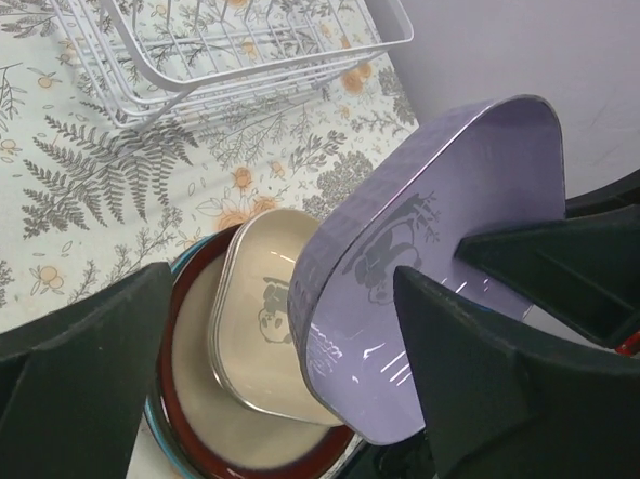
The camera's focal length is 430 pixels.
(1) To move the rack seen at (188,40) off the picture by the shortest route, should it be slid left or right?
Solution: Left.
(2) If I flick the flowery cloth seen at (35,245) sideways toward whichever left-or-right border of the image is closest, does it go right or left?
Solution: Left.
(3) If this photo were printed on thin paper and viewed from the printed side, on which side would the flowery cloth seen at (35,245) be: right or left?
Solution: Left.
